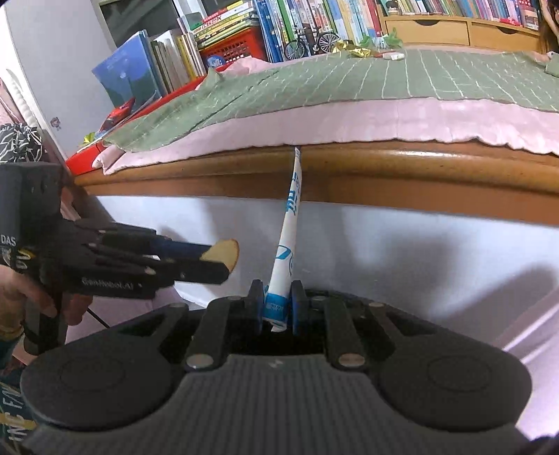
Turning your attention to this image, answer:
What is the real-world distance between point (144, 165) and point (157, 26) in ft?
2.837

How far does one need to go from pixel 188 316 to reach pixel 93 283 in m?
0.096

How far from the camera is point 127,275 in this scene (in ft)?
0.471

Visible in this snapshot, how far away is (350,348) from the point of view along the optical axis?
6.0 cm

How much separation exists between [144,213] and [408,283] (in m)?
0.507

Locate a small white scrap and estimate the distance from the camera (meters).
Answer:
(393, 55), 0.344 meters

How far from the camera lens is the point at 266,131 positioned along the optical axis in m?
0.241

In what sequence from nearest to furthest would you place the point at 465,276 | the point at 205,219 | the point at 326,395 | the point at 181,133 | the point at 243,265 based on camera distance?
1. the point at 326,395
2. the point at 465,276
3. the point at 181,133
4. the point at 205,219
5. the point at 243,265

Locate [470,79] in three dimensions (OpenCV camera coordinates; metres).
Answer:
(0.236, -0.176, 0.214)

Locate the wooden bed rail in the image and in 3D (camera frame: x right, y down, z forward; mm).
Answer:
(384, 171), at (80, -38, 180)

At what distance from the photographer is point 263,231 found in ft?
1.182

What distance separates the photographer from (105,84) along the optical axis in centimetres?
56.1

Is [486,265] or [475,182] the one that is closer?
[475,182]

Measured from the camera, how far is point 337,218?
28.5cm

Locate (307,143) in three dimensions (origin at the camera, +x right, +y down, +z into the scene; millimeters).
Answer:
(24, -64, 201)

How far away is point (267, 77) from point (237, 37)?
33.8cm

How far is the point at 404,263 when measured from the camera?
0.283 metres

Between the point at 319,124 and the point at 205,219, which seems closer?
the point at 319,124

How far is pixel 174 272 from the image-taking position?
0.572 ft
